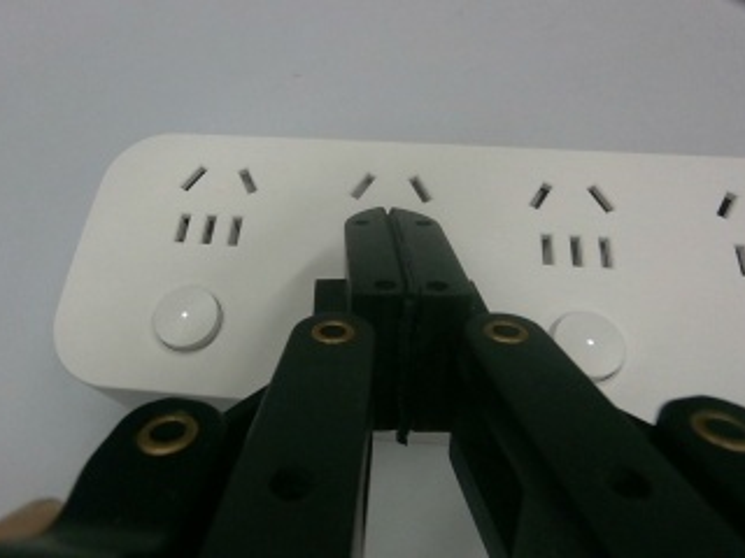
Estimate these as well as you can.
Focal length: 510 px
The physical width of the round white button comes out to 14 millimeters.
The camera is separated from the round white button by 108 millimeters.
